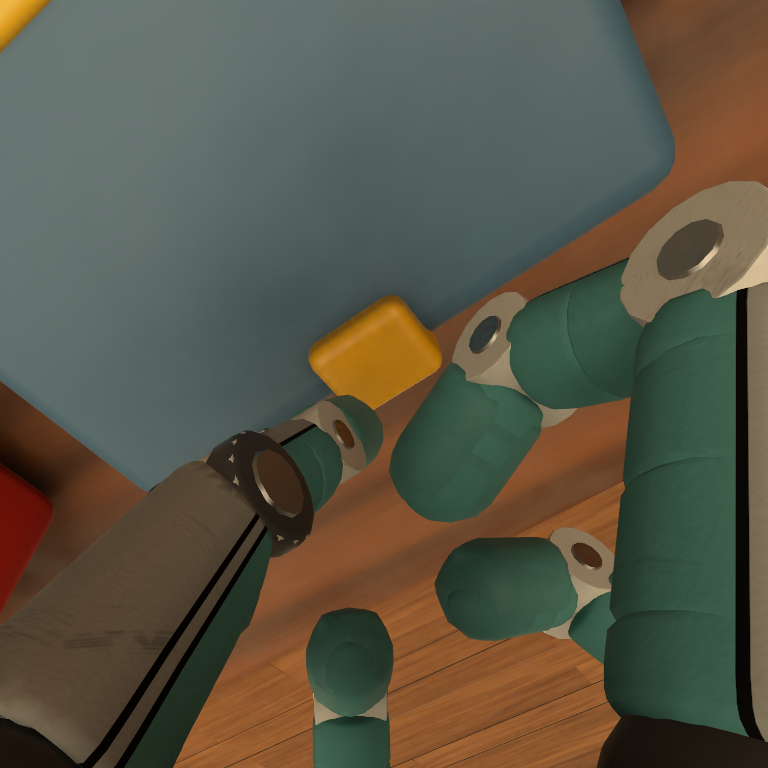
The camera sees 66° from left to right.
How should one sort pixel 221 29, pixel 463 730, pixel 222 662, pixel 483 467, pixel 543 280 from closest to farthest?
pixel 222 662, pixel 483 467, pixel 221 29, pixel 543 280, pixel 463 730

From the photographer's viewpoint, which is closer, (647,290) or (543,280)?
(647,290)

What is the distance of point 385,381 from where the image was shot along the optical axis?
15.7cm

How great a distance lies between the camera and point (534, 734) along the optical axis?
2.03 metres

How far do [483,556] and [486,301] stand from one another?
13.4 centimetres

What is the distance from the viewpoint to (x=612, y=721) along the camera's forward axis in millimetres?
2018

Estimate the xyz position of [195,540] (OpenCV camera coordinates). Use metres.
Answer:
(-0.020, 0.017, 0.063)

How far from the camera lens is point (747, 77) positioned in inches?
7.44

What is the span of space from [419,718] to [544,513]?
1.94 metres

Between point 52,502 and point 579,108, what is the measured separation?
26.0 cm

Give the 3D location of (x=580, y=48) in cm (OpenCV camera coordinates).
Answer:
(4.1, -7.0, 12.4)

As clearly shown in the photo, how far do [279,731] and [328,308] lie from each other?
6.985ft

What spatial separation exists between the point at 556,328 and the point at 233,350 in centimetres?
10.1

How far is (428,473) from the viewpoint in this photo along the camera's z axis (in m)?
0.09

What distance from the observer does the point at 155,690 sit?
0.05 metres

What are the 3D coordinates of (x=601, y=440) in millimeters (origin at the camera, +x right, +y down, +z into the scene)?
(98, 25, 266)

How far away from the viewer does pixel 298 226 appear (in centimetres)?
14.0

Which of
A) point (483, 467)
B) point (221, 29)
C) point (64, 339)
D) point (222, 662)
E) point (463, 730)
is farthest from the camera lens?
point (463, 730)

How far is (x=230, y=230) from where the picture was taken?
0.14 m

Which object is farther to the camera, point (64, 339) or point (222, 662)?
point (64, 339)

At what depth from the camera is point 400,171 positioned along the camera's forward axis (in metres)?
0.14

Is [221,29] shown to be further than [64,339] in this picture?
No
